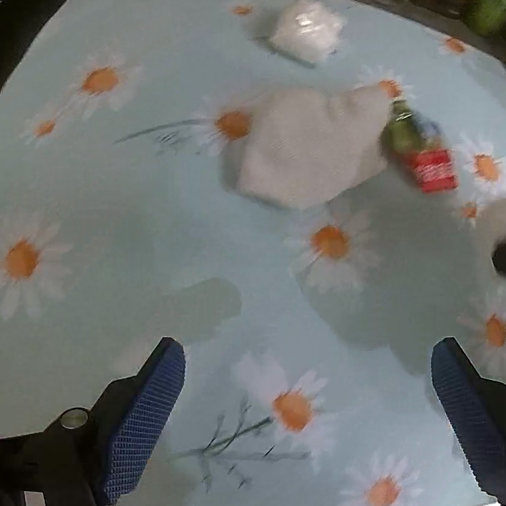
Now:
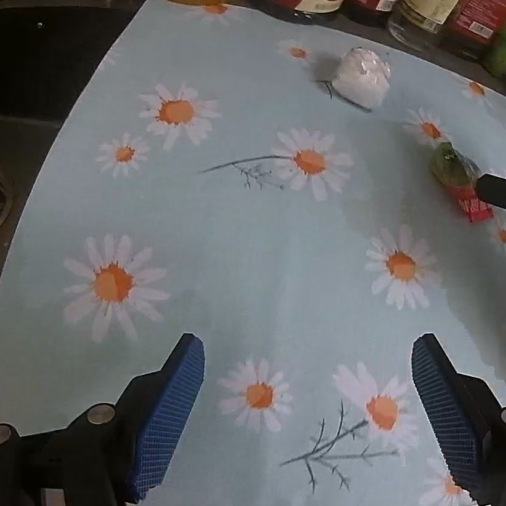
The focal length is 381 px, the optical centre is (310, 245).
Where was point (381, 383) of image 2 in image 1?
[292, 377]
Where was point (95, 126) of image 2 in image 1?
[22, 102]
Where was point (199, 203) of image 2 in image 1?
[108, 175]
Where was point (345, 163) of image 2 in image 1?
[274, 125]
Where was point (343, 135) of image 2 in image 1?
[278, 95]
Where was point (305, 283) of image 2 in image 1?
[211, 260]
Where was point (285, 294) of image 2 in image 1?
[187, 272]
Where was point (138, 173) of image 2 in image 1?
[56, 146]
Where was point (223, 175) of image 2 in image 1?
[137, 144]
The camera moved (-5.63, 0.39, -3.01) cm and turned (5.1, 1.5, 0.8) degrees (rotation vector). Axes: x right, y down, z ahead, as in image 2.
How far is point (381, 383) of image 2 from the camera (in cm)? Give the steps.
Same point in image 1: (292, 377)
Lens distortion: too large to triangulate
Estimated depth: about 21.8 cm
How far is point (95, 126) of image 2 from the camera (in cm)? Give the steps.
Same point in image 1: (22, 102)
Lens distortion: too large to triangulate
Estimated depth: about 23.0 cm
